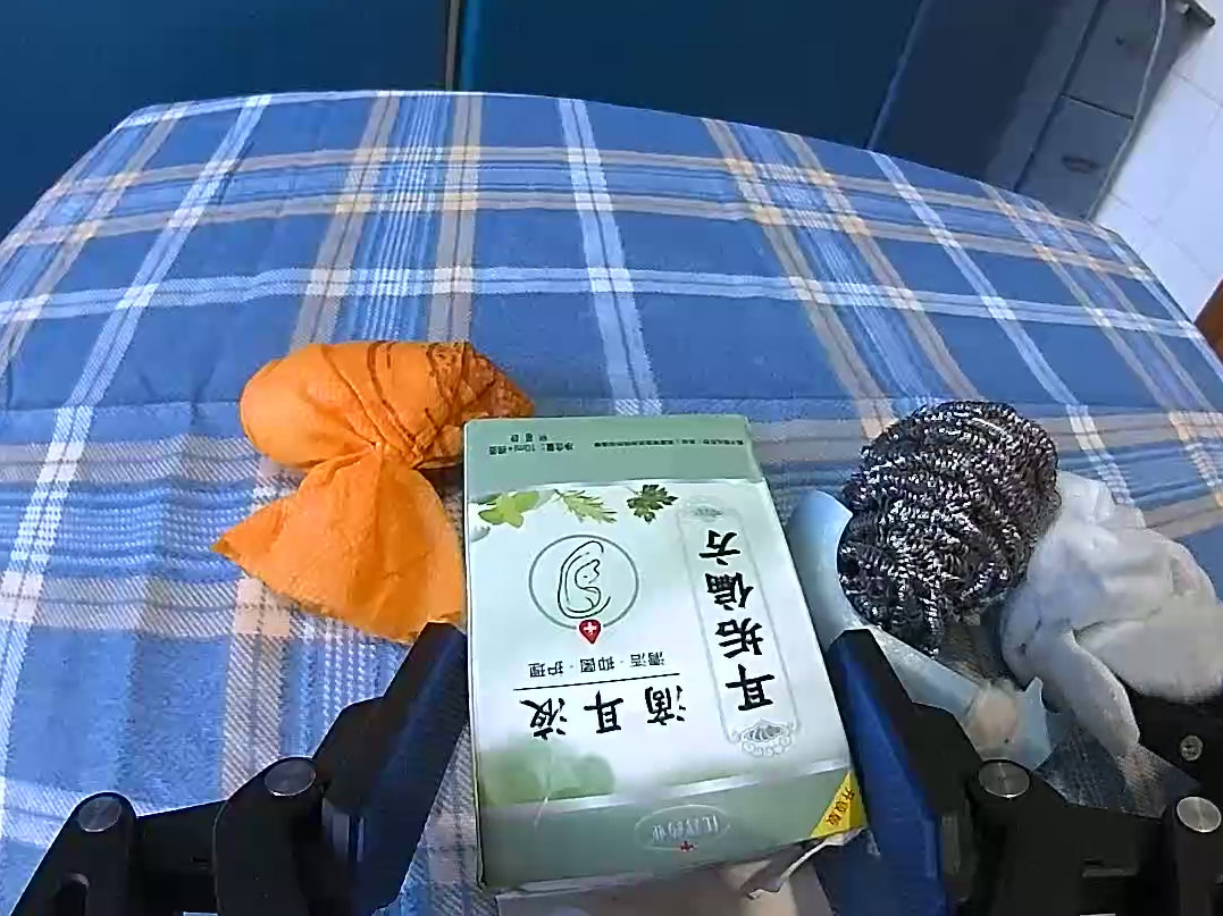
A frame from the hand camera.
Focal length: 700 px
Operator: The crumpled orange wrapper gets reached by a sideways scan starting at the image centre if the scan goes which way, left or right?
Robot: Left
Operator: If the crumpled orange wrapper is nudged a bit to the left in the camera view, does the horizontal gap between it and the steel scouring ball shrink?
Robot: No
Operator: Pulling the steel scouring ball to centre it in the picture: is the leading edge its right or left side?
Robot: Left
